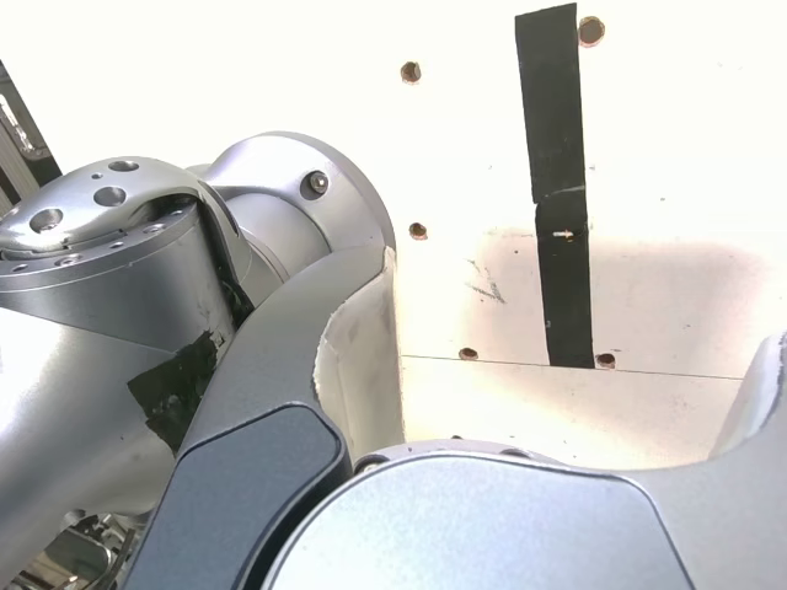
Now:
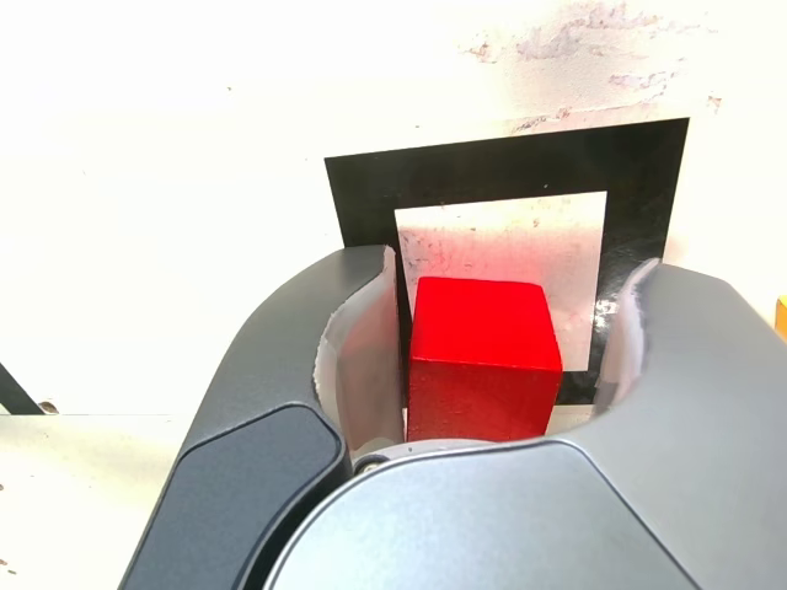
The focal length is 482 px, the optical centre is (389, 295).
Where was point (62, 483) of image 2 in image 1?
[541, 448]
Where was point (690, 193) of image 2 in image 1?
out of view
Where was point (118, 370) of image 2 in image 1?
[748, 321]
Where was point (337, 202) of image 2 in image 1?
out of view
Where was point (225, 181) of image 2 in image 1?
out of view
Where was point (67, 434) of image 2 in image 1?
[600, 393]
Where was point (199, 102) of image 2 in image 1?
out of view
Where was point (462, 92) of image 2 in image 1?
out of view
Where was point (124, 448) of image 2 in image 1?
[666, 416]
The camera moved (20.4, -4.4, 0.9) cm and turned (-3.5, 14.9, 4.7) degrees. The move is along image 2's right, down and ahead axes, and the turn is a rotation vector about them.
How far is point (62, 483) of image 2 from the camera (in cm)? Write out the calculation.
Same point in image 1: (541, 448)
Lens distortion: small
Without the rotation = (541, 448) rotated by (3.5, -14.9, -4.7) degrees = (420, 403)
Parallax in x = 420 - 62 = 358 px
Pixels from centre = 420 - 389 = 31 px
Depth = (focal length · move right - pixels from centre · move ahead) / parallax = (482 · 20.4 - 31 · 0.9) / 358 = (9832.8 - 27.9) / 358 = 9804.9 / 358 = 27.4 cm
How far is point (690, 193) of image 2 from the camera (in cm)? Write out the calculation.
Same point in image 1: out of view, so can't triangulate
Depth ≈ 13.3 cm
